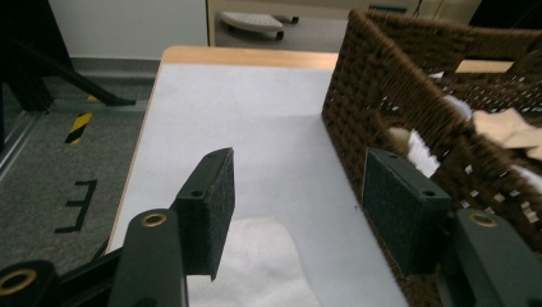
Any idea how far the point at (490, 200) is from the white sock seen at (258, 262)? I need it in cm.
~14.9 cm
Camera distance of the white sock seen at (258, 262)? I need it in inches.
It's roughly 8.1 in from the lens.
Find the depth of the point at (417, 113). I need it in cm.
Somewhere near 17.9 cm.
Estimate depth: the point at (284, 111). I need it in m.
About 0.339 m from the camera.
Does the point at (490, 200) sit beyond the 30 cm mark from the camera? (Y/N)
N
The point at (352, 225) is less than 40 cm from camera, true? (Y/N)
Y
